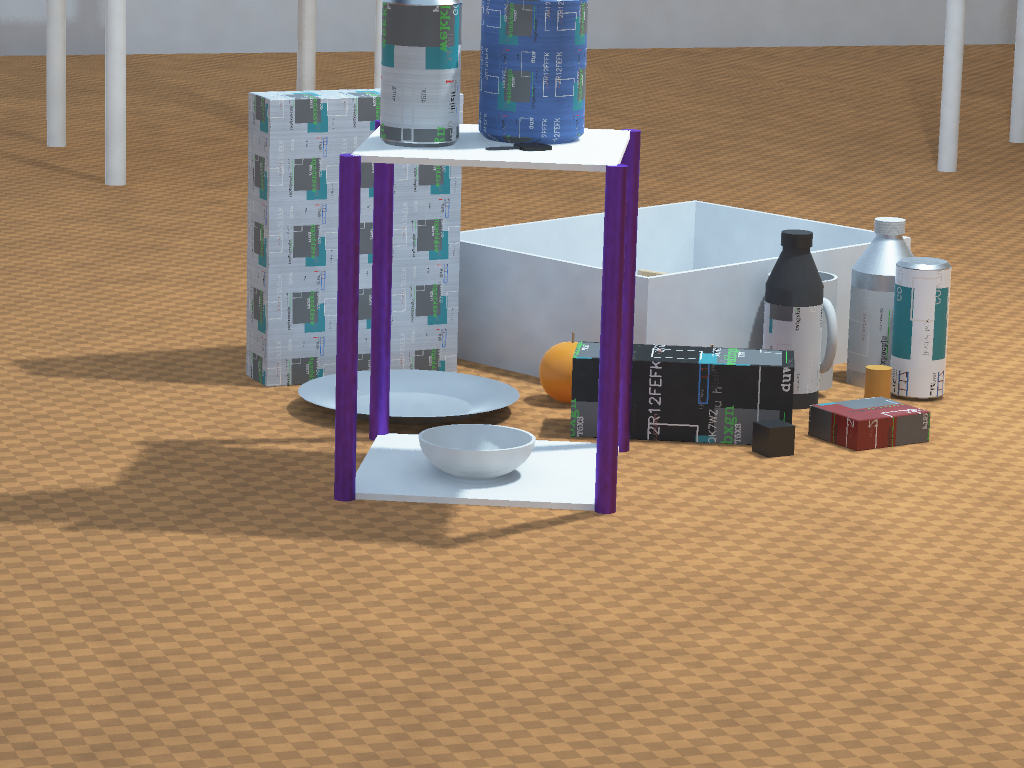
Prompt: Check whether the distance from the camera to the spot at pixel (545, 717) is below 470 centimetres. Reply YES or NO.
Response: YES

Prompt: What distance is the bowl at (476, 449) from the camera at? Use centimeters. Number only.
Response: 269

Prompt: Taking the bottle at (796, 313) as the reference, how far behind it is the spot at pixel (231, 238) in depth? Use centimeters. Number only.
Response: 88

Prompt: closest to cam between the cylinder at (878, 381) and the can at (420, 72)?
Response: can

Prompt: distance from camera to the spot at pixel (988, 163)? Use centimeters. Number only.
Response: 466

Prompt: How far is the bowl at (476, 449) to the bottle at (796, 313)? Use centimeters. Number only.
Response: 41

